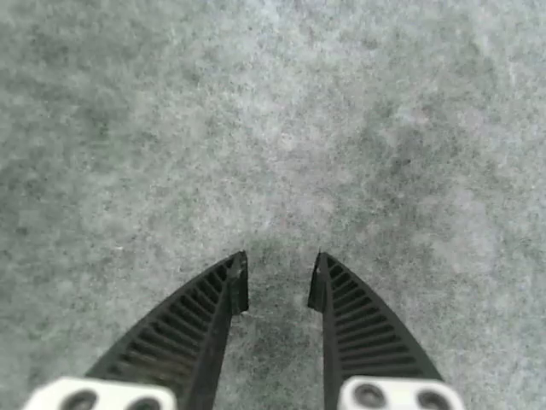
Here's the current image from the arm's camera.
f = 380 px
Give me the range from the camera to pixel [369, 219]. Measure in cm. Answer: 14.4 centimeters or so.
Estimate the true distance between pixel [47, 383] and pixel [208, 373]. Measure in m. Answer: I get 0.069 meters.
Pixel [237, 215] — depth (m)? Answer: Roughly 0.136 meters from the viewpoint.
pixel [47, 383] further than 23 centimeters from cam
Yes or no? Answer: no
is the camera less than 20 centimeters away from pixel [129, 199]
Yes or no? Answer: yes
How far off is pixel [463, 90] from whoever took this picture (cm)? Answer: About 15.4 centimeters from the camera.
